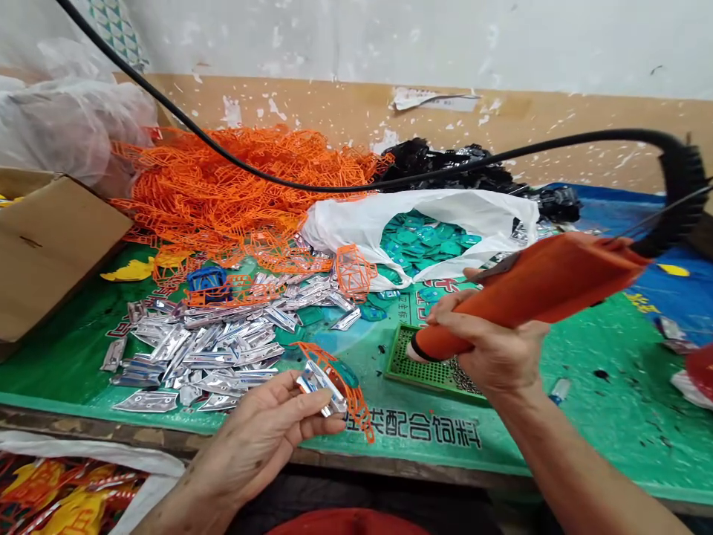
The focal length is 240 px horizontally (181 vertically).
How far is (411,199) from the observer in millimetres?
430

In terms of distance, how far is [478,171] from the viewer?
2.075ft

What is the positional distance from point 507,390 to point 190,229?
0.583 m

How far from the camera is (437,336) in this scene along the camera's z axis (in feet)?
0.749

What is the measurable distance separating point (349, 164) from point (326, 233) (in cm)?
23.9

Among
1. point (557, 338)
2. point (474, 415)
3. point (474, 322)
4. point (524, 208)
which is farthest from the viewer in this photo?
point (524, 208)

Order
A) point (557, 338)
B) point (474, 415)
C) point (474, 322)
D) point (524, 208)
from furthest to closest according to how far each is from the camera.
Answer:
1. point (524, 208)
2. point (557, 338)
3. point (474, 415)
4. point (474, 322)

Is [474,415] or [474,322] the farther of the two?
[474,415]

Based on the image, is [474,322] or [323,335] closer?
[474,322]

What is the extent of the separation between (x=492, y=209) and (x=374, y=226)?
0.812 ft

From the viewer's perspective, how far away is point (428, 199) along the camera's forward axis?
1.429ft

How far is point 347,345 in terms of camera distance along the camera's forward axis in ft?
1.090

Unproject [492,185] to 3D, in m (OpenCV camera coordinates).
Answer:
(0.336, -0.270, 0.594)

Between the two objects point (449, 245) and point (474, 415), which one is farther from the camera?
point (449, 245)

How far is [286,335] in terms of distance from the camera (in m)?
0.332

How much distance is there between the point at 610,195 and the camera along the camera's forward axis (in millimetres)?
788

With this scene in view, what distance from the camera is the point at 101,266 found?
15.64 inches

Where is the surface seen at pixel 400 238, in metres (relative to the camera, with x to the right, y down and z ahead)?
(0.093, -0.083, 0.502)

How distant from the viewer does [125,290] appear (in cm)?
38.8

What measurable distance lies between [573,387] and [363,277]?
12.97 inches

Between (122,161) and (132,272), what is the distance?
29.6cm

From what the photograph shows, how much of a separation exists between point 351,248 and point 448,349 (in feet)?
0.824

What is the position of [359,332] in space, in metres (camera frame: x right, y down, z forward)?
(0.004, 0.129, 0.350)
